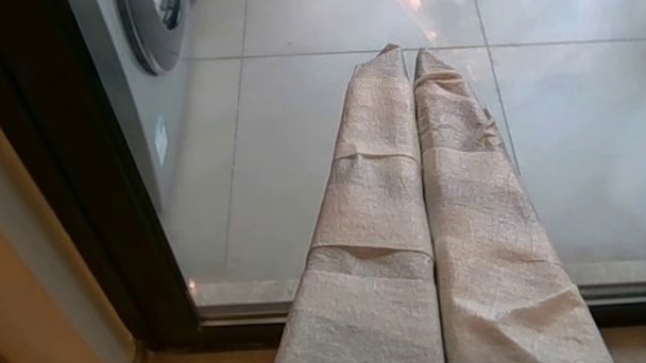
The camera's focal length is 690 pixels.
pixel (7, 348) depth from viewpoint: 37 in.
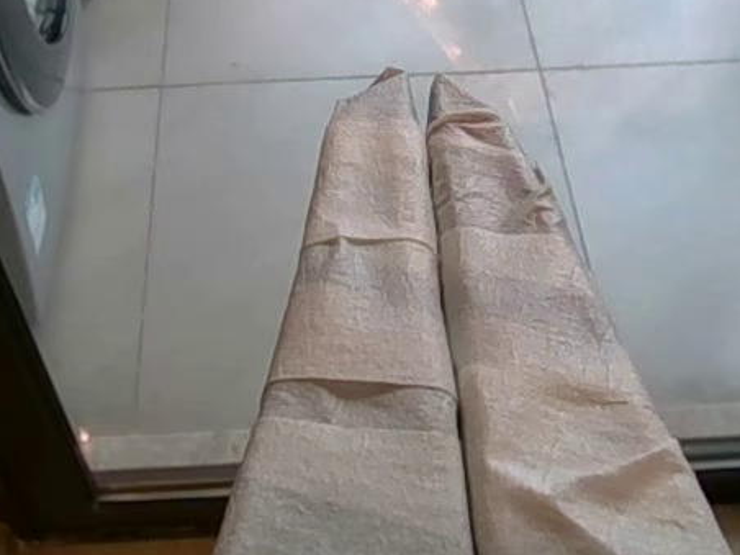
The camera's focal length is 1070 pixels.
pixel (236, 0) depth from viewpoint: 65 in.
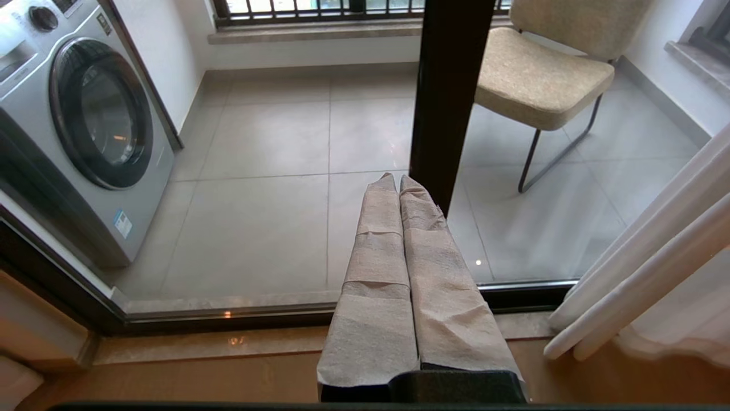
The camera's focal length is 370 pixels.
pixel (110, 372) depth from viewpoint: 43 in.
